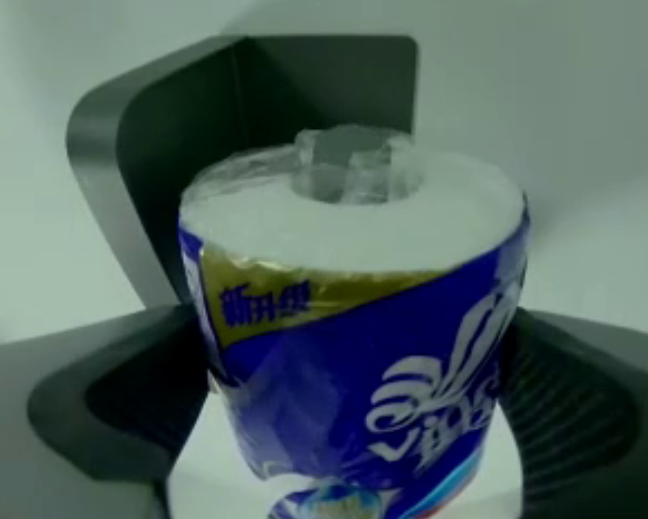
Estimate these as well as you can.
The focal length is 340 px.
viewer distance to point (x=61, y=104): 18 cm
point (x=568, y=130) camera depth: 13 cm
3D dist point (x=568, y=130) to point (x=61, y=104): 30 cm
